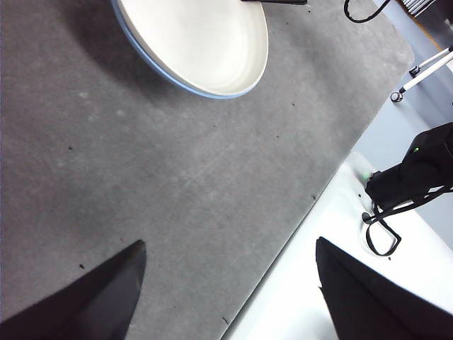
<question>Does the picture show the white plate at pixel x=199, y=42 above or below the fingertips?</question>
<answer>The white plate at pixel x=199, y=42 appears above the fingertips in the picture.</answer>
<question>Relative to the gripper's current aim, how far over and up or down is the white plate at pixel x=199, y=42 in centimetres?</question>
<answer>Shift 4.0 centimetres to the left and 7.9 centimetres up.</answer>
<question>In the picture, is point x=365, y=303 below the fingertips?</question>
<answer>Yes.</answer>
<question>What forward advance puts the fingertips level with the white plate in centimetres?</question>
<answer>Still 31.4 centimetres.</answer>
